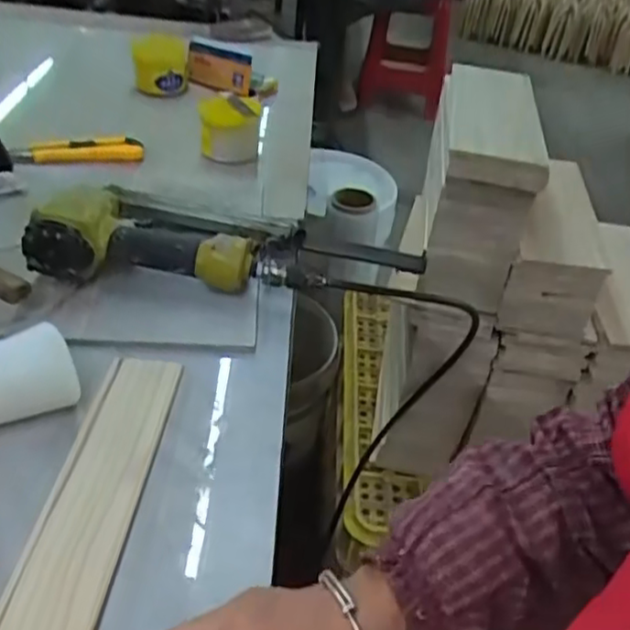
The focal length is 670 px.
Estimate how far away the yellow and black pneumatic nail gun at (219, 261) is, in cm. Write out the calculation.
Opposite edges: (24, 255), (324, 278)
True span: about 29.1 cm
Apparent span = sqrt((324 - 24)^2 + (278 - 255)^2) = 301 px
Depth = focal length * true span / apparent span = 670 * 29.1 / 301 = 64.8 cm
